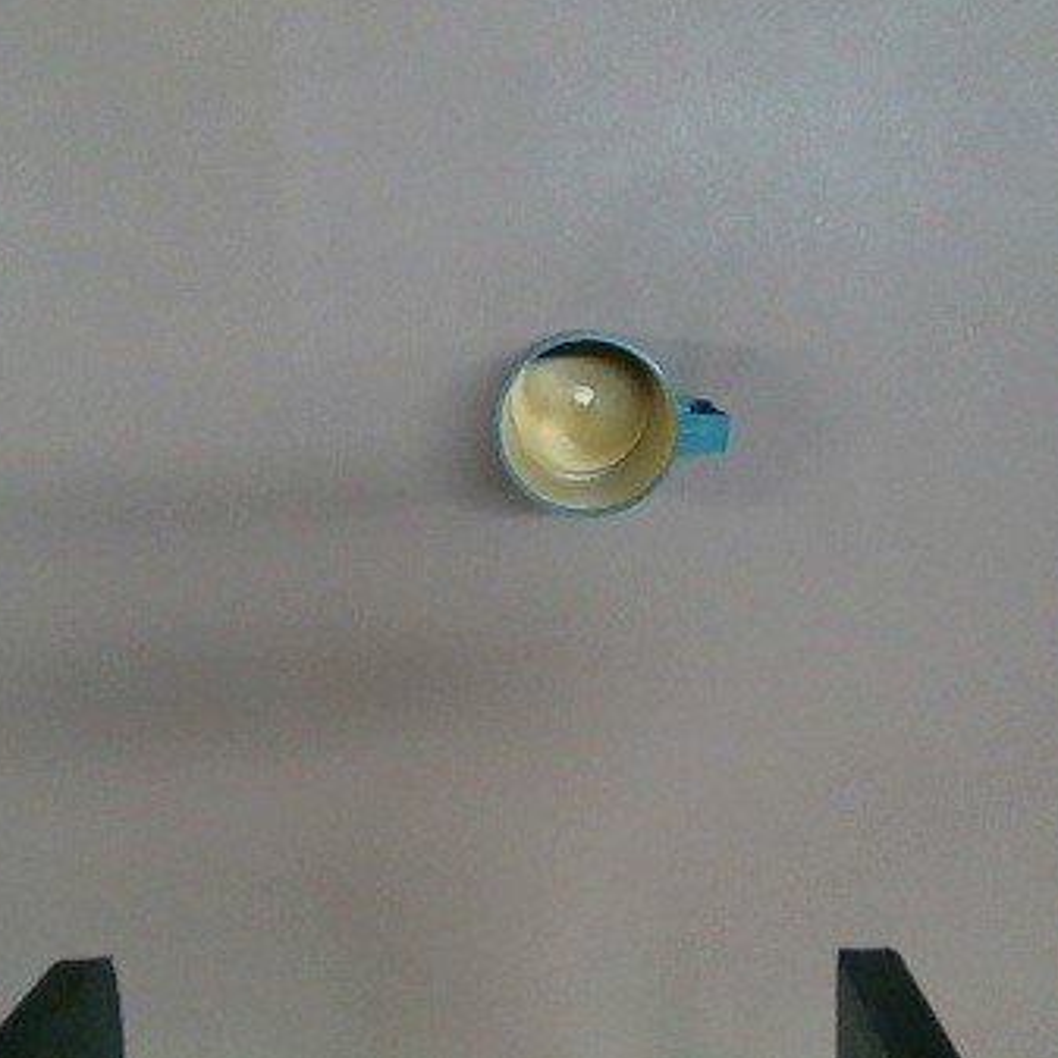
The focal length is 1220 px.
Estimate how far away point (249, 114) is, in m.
0.607
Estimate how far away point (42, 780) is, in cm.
67.9
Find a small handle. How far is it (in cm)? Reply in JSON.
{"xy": [701, 425], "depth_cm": 60.8}
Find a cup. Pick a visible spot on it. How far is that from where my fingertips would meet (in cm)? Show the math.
Where the fingertips would meet: at (480, 974), depth ≈ 16.4 cm
Cup: at (598, 425), depth ≈ 63.0 cm
Ahead = object depth - fingertip depth = 63.0 - 16.4 = 46.6 cm
Right of the fingertips ≈ 3.0 cm
Down from the fingertips ≈ -11.5 cm
Total distance = √(ahead² + right² + down²) = √(46.6² + 3.0² + (-11.5)²) = 48.1 cm
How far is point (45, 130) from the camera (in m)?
0.610
